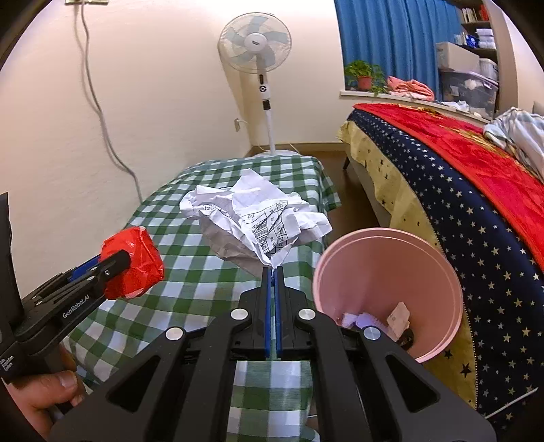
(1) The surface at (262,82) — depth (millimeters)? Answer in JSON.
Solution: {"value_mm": 1145}
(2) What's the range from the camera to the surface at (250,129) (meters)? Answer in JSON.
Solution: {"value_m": 1.571}
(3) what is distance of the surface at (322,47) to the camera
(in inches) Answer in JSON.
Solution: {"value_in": 42.8}
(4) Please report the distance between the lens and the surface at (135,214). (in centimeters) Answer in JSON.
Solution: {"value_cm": 46.3}
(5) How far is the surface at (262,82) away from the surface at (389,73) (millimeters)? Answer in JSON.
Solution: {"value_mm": 1469}
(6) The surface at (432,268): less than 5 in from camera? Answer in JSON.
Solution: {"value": false}
